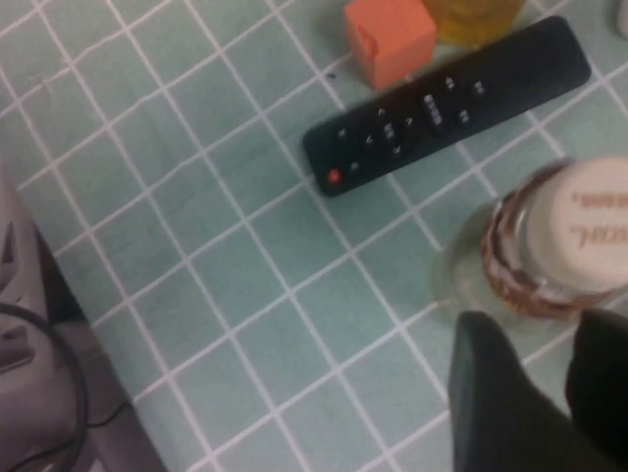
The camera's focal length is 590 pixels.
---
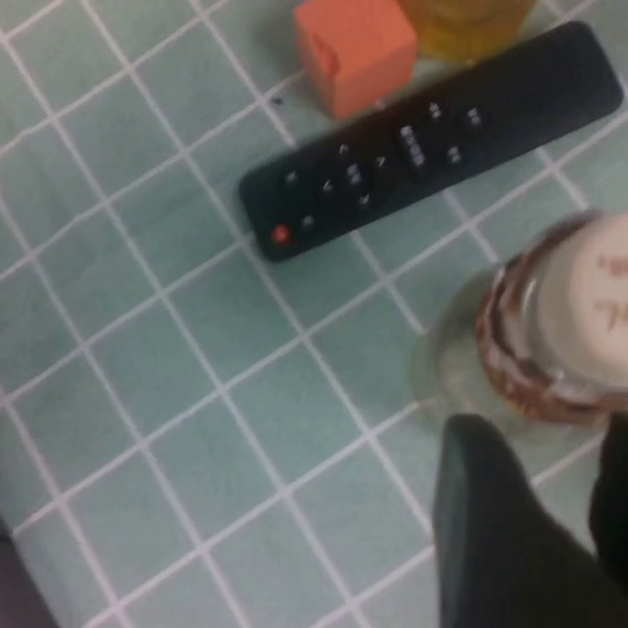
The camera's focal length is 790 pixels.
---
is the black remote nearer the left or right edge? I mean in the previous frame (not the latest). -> right
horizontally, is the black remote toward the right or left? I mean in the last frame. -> right
